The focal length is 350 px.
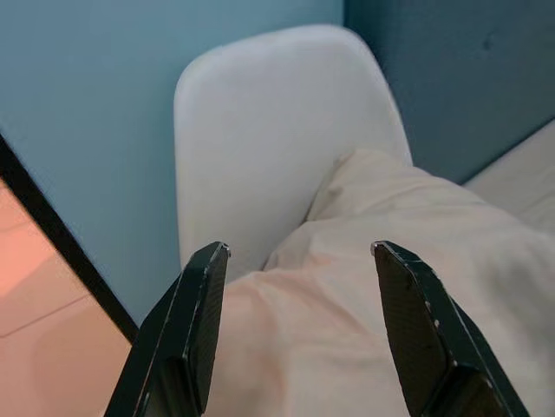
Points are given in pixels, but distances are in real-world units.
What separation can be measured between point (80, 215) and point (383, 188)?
39.3cm

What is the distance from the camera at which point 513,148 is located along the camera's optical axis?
0.844 m

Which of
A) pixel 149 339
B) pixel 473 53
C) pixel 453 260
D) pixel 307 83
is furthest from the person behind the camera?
pixel 473 53

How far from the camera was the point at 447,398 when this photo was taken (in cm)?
7.1

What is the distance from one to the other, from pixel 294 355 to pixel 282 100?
0.301m

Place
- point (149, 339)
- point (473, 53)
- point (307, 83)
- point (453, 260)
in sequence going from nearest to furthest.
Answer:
point (149, 339) < point (453, 260) < point (307, 83) < point (473, 53)

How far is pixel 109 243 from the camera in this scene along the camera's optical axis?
49.1cm

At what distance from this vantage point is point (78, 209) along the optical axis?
1.471 feet

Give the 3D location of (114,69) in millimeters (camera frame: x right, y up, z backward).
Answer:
(-182, 150, -385)

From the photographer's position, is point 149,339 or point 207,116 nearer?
point 149,339

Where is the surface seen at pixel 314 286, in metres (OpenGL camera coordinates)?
(0.035, -0.081, -0.362)

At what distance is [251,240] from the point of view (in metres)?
0.505

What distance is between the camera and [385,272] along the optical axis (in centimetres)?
10.5

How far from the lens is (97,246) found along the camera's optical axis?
48.6cm

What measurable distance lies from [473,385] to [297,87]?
16.90 inches

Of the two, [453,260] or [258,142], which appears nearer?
[453,260]

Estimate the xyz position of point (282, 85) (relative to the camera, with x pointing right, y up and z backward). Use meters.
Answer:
(0.003, 0.153, -0.445)

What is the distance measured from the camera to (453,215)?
42.3cm

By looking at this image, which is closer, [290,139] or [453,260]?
[453,260]

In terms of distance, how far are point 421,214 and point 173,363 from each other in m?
0.403

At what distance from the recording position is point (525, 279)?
1.265ft

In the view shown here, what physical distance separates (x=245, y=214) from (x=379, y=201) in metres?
0.178

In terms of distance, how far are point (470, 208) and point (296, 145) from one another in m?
0.235
